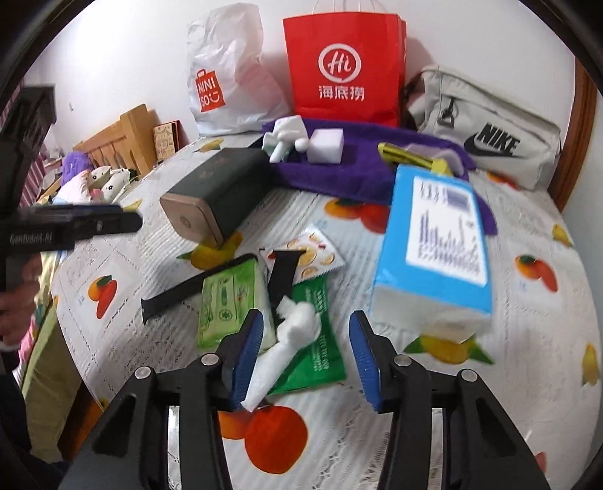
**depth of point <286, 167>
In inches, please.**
Estimated at 10.9 in.

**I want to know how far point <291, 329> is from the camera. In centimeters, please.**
Close to 14.6 cm.

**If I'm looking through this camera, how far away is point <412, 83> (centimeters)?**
Depth: 35.1 cm.

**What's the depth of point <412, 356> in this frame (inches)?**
Roughly 6.0 in from the viewpoint.

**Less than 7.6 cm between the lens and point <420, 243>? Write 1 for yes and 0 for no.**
0

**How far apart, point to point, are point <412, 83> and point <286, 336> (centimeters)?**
Approximately 52.3 cm.

